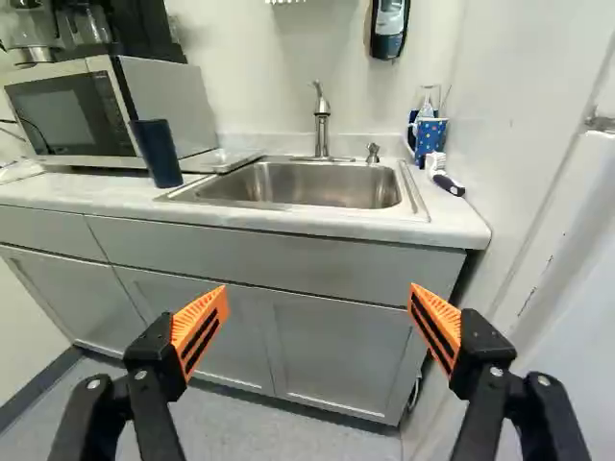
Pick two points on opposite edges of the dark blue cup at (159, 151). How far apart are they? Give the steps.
Actual size ≈ 8.3 cm
Endpoints: (143, 157), (175, 147)
Size in pixels = sqrt((175 - 143)^2 + (157 - 147)^2) = 34 px
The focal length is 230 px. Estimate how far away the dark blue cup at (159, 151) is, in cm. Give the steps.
Distance = focal length * actual size / size in pixels = 230 * 8.3 / 34 = 56.1 cm
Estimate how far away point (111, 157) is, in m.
0.72
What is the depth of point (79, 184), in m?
0.70
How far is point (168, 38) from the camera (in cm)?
74.9
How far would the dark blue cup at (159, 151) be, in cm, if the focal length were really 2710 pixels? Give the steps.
Distance = focal length * actual size / size in pixels = 2710 * 8.3 / 34 = 661.6 cm
